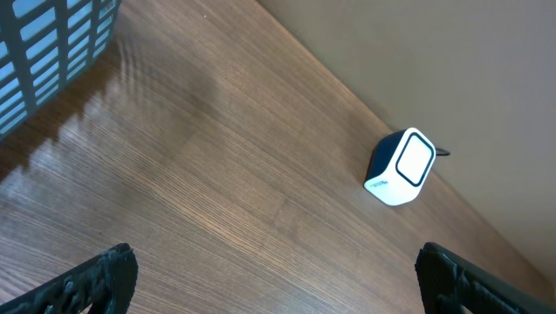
How far back from the lens is the spot at pixel (357,157)? Tell me briefly.
21.2 inches.
Is the spot at pixel (103,156) farther from the camera than the spot at pixel (394,77)? Reply YES or NO.
NO.
Please give distance of the spot at pixel (103,156) from the spot at pixel (357,157). Tell me briefly.
It's about 16.2 inches.
Estimate the distance between the camera and the spot at pixel (47,78). Tell me briefly.
9.2 inches, roughly.
